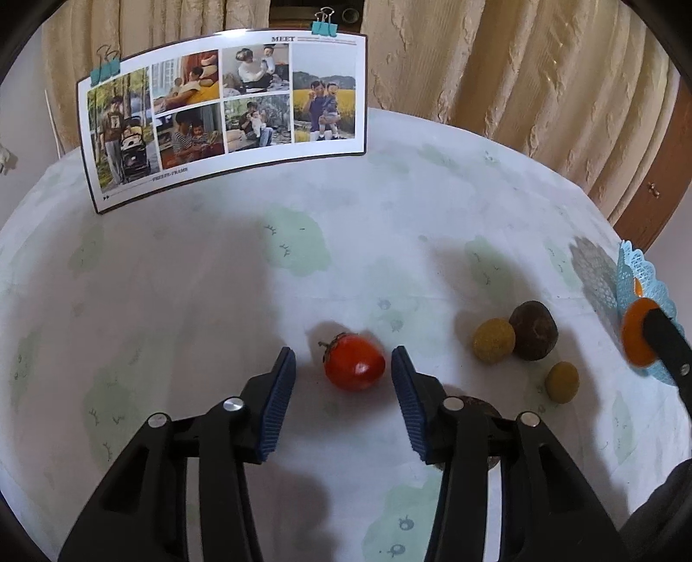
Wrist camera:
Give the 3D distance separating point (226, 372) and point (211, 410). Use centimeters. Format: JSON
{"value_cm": 4.9}
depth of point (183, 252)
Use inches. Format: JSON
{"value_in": 6.2}
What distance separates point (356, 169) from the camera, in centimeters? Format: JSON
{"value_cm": 24.5}
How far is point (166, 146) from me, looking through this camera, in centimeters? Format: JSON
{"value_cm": 17.4}
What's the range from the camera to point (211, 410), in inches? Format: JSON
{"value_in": 2.7}
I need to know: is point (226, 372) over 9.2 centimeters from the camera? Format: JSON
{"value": true}
